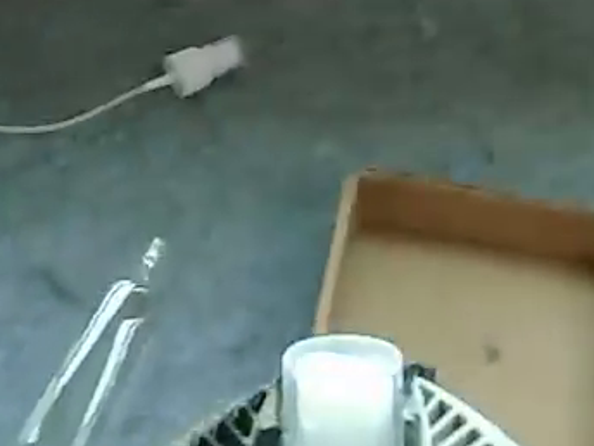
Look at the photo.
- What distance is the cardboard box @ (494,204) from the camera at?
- 36.2 centimeters
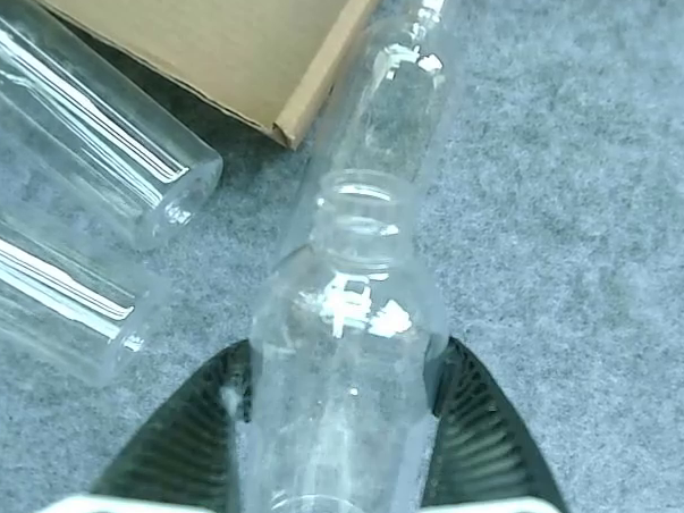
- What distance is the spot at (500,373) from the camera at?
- 20.0 centimeters
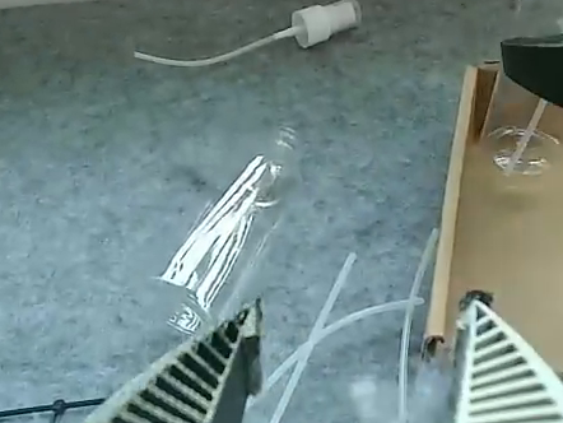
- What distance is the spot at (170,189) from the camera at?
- 30.8 centimeters
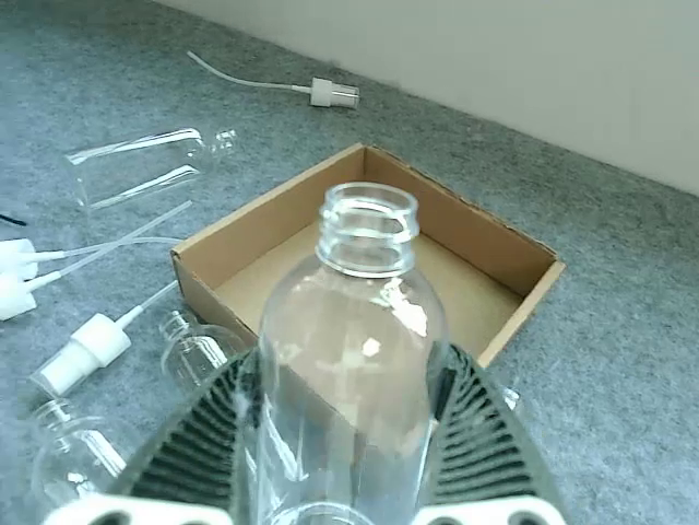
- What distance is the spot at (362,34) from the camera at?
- 46.0 centimeters
